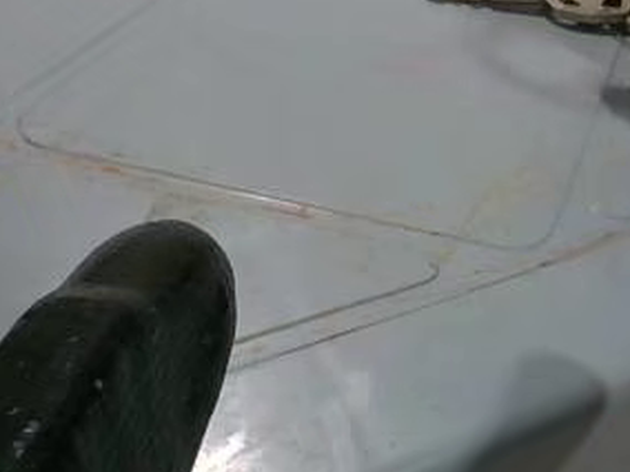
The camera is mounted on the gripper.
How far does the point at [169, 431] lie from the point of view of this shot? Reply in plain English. Roughly 3.4 in.
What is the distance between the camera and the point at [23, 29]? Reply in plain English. I'd say 7.9 in.
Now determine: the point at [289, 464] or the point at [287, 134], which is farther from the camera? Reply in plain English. The point at [287, 134], it's more distant.
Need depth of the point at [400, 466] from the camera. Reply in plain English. The point at [400, 466] sits about 4.8 in away.
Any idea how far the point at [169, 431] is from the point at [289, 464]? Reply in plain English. About 1.5 in, straight-line.
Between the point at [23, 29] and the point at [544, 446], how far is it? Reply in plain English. Just about 5.5 in.
